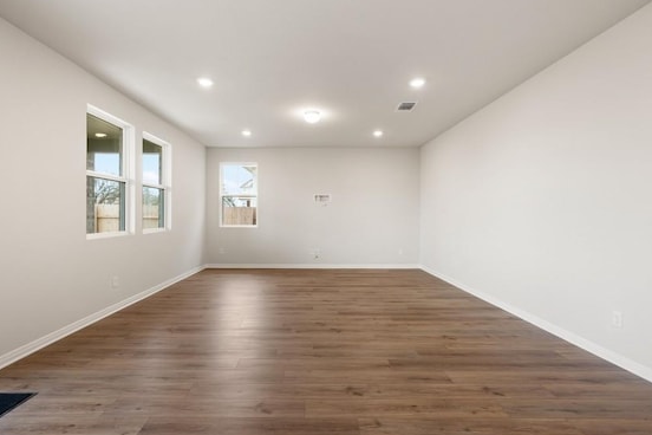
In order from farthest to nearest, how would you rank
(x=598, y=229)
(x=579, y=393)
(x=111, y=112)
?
(x=111, y=112), (x=598, y=229), (x=579, y=393)

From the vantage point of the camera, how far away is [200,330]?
315 centimetres

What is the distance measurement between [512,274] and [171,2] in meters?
4.35

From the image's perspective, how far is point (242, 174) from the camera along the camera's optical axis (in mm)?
7034

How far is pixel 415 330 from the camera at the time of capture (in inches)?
129

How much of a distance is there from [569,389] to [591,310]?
3.15 feet

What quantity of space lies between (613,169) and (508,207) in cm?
137

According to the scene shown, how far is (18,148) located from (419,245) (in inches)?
262

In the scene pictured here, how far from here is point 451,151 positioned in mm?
5559

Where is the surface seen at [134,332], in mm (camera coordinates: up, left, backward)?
(-1145, 1920, -3048)

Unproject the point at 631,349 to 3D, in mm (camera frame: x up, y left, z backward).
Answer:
(-985, -2283, -2461)

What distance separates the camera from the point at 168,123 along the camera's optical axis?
5.02m

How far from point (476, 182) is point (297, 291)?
124 inches

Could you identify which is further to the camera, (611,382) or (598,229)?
(598,229)

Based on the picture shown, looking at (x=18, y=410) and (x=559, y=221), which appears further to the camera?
(x=559, y=221)

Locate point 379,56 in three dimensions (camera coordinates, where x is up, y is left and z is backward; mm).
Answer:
(1511, -495, -2925)

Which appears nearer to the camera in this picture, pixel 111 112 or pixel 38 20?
pixel 38 20

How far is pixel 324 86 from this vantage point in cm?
361

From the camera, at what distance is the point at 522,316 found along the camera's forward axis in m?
3.66

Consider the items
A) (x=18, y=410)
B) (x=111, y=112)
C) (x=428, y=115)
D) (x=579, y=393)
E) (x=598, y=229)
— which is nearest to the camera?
(x=18, y=410)

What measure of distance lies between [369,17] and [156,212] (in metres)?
4.22

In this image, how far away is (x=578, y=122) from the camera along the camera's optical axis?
116 inches

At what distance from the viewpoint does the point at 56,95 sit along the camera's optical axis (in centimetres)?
278
